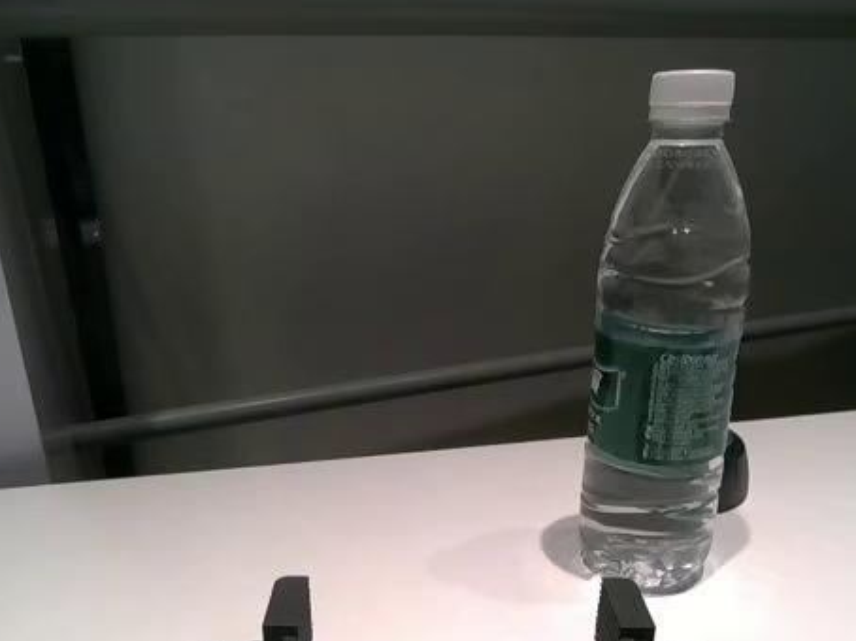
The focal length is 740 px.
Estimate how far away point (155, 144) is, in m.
0.760
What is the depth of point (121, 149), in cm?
75.4
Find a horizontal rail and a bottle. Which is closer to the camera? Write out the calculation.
Horizontal rail: pixel (144, 427), depth ~ 67.6 cm
Bottle: pixel (675, 253), depth ~ 27.9 cm
Comparison: 27.9 < 67.6
Closer: bottle
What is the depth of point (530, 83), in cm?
85.8
